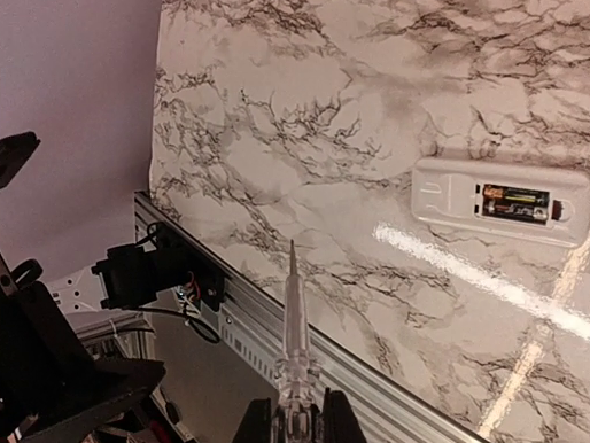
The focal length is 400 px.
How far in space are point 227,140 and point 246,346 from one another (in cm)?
27.5

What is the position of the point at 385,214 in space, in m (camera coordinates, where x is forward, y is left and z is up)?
(0.326, -0.075, 0.006)

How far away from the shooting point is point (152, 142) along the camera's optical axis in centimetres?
69.9

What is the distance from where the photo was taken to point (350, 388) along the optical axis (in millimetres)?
392

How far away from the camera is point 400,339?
0.34 meters

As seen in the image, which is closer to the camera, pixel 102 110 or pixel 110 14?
pixel 110 14

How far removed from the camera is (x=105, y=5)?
0.54 meters

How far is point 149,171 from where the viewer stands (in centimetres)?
72.1

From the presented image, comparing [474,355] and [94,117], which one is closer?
[474,355]

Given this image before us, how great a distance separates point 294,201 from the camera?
404mm

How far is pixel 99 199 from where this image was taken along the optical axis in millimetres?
666

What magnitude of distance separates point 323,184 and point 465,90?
0.16 m

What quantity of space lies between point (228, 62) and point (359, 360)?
14.38 inches

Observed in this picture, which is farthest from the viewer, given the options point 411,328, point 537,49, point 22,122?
point 22,122

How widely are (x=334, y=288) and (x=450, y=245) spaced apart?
0.442ft

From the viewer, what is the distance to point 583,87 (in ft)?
0.63

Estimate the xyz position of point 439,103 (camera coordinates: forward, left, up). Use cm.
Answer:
(27.1, -10.7, 8.6)
